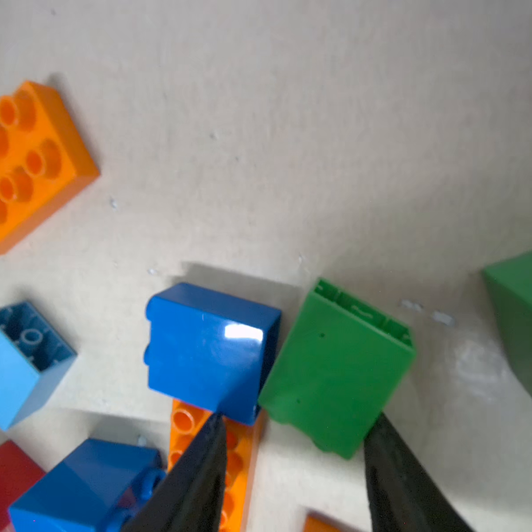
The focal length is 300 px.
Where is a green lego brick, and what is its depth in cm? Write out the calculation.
Location: (345, 359)
Edge pixels: (285, 342), (387, 400)
Size in the image = sqrt((387 - 285)^2 + (400 - 342)^2) = 117 px
Real size: about 2.9 cm
Distance = focal length * real size / size in the image = 300 * 2.9 / 117 = 7.4 cm
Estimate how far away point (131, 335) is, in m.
0.113
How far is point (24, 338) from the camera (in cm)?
11.6
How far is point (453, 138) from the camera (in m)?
0.077
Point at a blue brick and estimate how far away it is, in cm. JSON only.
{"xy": [17, 359], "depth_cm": 11.1}
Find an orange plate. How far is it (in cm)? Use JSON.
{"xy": [23, 167], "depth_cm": 9.8}
